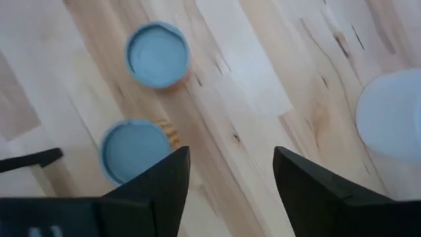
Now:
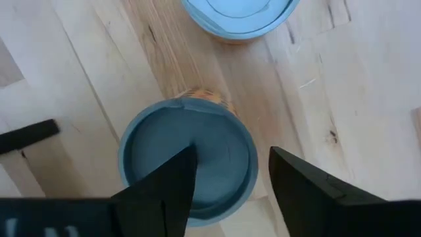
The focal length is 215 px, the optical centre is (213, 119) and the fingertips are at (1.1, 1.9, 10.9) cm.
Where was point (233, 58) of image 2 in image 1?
[169, 99]
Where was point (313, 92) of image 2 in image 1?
[218, 113]
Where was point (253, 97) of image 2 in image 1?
[184, 120]
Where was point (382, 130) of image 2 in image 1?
[265, 130]
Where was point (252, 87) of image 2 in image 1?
[182, 114]
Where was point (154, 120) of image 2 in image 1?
[116, 135]
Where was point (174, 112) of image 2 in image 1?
[127, 127]
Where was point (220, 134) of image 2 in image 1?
[155, 137]
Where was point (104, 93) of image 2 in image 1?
[92, 127]
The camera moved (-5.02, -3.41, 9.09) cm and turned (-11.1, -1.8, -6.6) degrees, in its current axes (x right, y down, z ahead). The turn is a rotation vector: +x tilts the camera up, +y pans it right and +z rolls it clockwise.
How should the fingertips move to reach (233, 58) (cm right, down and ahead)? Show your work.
Same point in image 1: (169, 99)
Lens distortion: small
Without the rotation = (169, 99) rotated by (11.1, 1.8, 6.6) degrees = (180, 51)
Disparity in x = 180 - 233 = -53 px
Pixels from centre = 180 - 213 = -33 px
Depth = (focal length × move right - pixels from centre × move ahead) / disparity = (215 × (-5.02) - (-33) × 9.09) / (-53) = (-1079.3 - (-299.97)) / (-53) = -779.33 / (-53) = 14.7 cm
Right of the camera = (x - centre x) × depth / focal length = (233 - 213) × 14.7 / 215 = 1.4 cm
Down from the camera = (y - centre y) × depth / focal length = (58 - 119) × 14.7 / 215 = -4.2 cm
Offset = (right, down, depth) - fingertips = (1.4, -4.2, 14.7) - (1.1, 1.9, 10.9) = (0.3, -6.1, 3.8) cm
Between the fingers? no
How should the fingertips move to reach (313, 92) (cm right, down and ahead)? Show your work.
Same point in image 1: (218, 113)
Lens distortion: small
Without the rotation = (218, 113) rotated by (11.1, 1.8, 6.6) degrees = (228, 72)
Disparity in x = 228 - 313 = -85 px
Pixels from centre = 228 - 213 = 15 px
Depth = (focal length × move right - pixels from centre × move ahead) / disparity = (215 × (-5.02) - 15 × 9.09) / (-85) = (-1079.3 - 136.35) / (-85) = -1215.65 / (-85) = 14.3 cm
Right of the camera = (x - centre x) × depth / focal length = (313 - 213) × 14.3 / 215 = 6.7 cm
Down from the camera = (y - centre y) × depth / focal length = (92 - 119) × 14.3 / 215 = -1.8 cm
Offset = (right, down, depth) - fingertips = (6.7, -1.8, 14.3) - (1.1, 1.9, 10.9) = (5.6, -3.7, 3.4) cm
Between the fingers? no
